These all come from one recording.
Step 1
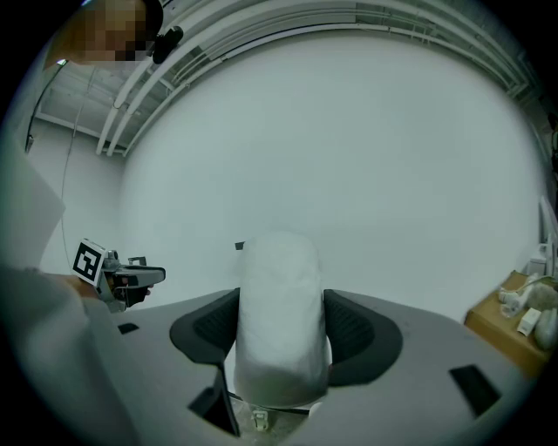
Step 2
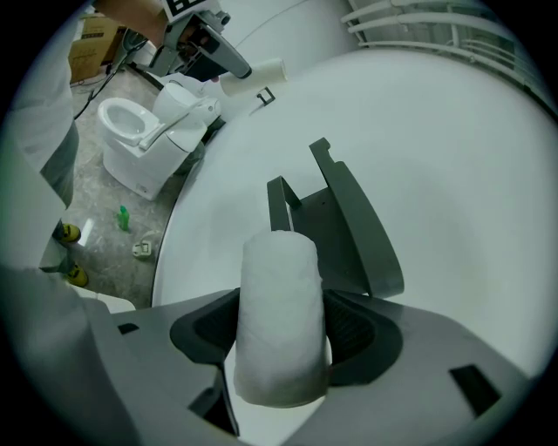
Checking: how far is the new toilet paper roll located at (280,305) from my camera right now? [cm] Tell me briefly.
About 6.8 cm from the camera.
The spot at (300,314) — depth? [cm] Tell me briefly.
Somewhere near 6.6 cm.
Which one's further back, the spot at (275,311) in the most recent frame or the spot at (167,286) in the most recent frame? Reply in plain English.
The spot at (167,286) in the most recent frame, by depth.
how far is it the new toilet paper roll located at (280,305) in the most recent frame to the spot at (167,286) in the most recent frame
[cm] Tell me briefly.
Looks like 65.8 cm.
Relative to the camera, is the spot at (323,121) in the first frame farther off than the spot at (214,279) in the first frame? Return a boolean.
false
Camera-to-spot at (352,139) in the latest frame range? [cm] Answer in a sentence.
The camera is 23.0 cm from the spot at (352,139) in the latest frame.
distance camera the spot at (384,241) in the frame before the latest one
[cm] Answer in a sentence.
The depth is 33.8 cm.
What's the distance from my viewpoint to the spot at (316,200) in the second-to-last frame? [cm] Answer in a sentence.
It's 40.1 cm away.
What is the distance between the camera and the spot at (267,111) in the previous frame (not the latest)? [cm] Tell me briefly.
47.4 cm, roughly.
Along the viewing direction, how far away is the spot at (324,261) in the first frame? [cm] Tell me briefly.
Somewhere near 38.6 cm.
